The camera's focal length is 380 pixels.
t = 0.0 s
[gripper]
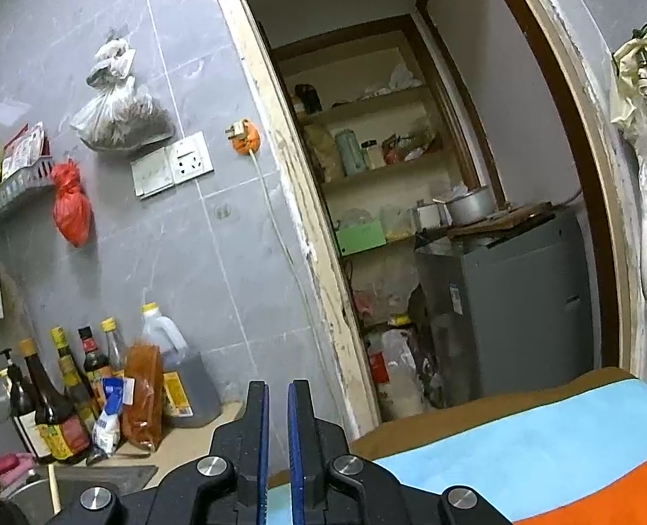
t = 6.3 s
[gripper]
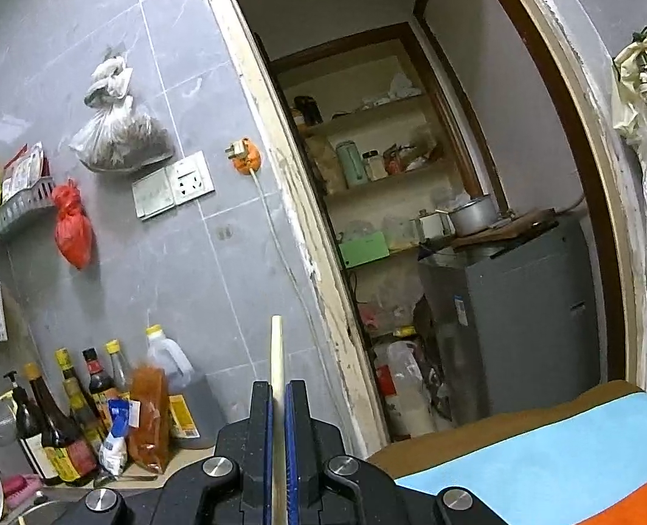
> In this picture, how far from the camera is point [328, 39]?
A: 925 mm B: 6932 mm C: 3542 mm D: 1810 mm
D
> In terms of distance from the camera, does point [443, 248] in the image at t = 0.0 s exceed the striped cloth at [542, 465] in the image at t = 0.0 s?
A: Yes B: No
A
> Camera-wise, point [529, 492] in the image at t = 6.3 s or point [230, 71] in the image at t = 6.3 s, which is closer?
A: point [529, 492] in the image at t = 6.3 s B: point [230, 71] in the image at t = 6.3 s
A
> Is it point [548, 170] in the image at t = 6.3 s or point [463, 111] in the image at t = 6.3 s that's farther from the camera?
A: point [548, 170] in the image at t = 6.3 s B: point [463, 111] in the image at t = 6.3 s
B
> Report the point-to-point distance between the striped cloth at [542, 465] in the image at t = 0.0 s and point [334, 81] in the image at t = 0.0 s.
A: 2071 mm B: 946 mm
A
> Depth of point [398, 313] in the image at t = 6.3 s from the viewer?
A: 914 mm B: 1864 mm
B
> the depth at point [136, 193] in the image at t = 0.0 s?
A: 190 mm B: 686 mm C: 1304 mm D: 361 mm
B
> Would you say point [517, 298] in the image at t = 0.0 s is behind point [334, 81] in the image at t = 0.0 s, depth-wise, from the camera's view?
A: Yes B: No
B
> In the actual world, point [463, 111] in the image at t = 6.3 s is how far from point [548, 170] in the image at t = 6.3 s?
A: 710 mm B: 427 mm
A
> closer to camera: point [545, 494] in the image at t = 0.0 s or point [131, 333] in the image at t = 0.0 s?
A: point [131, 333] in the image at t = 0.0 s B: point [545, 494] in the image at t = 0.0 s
B
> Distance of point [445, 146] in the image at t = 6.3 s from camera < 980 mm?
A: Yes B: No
B
